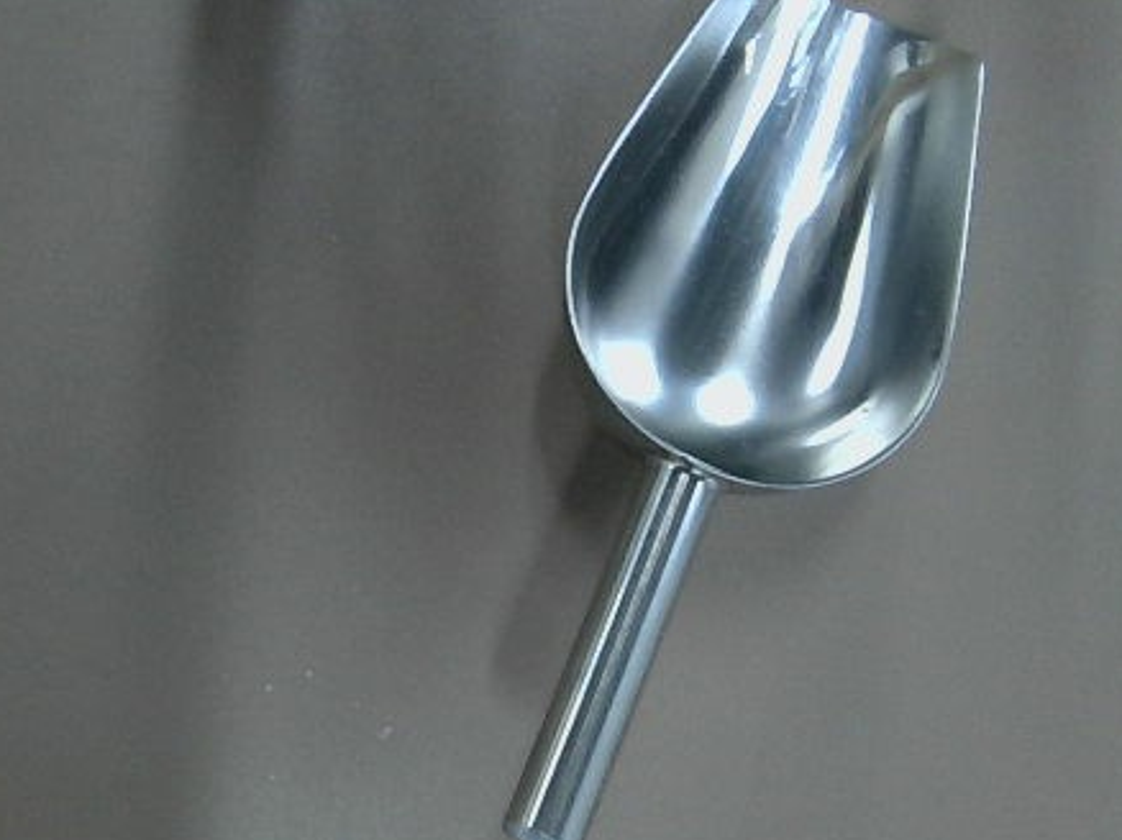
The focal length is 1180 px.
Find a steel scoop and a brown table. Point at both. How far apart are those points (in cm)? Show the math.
Steel scoop: pixel (764, 288), depth ≈ 29.9 cm
Brown table: pixel (60, 644), depth ≈ 31.1 cm
Difference in the image plane ≈ 20.3 cm
Depth difference = 31.1 - 29.9 = 1.2 cm
Total distance = √(difference in the image plane² + depth difference²) = √(20.3² + 1.2²) = 20.3 cm
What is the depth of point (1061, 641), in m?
0.327
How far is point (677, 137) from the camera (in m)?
0.297
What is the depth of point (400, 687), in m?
0.316
